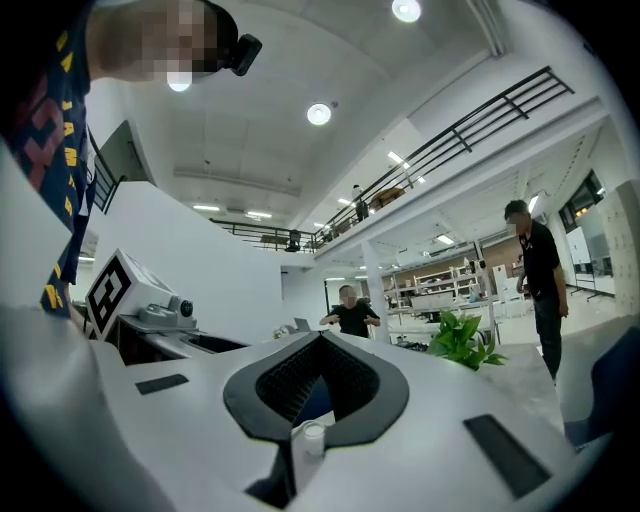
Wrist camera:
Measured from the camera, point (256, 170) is 5.32 m away.
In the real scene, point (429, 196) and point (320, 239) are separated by 4.20 m, point to point.
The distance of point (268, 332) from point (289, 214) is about 6.81 m.
